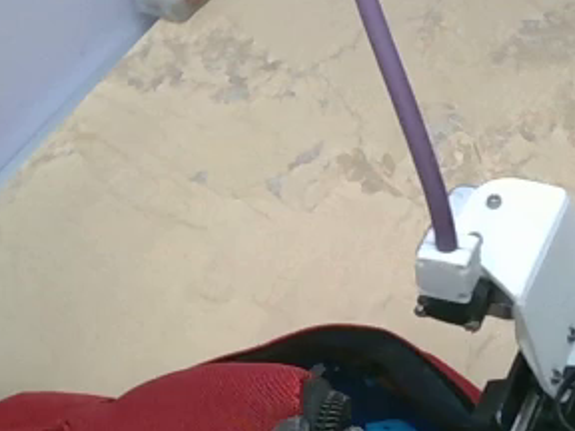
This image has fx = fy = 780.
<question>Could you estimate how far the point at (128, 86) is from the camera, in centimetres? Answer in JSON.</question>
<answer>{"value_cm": 81}</answer>
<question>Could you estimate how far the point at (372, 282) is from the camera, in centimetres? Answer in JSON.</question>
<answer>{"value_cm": 58}</answer>
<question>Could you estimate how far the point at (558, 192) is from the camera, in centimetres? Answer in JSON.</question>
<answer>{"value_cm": 27}</answer>
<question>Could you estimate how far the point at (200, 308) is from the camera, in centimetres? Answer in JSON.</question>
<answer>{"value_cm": 60}</answer>
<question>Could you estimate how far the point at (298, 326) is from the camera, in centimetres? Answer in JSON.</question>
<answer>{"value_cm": 56}</answer>
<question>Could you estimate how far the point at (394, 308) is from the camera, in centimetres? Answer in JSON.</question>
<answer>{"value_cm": 56}</answer>
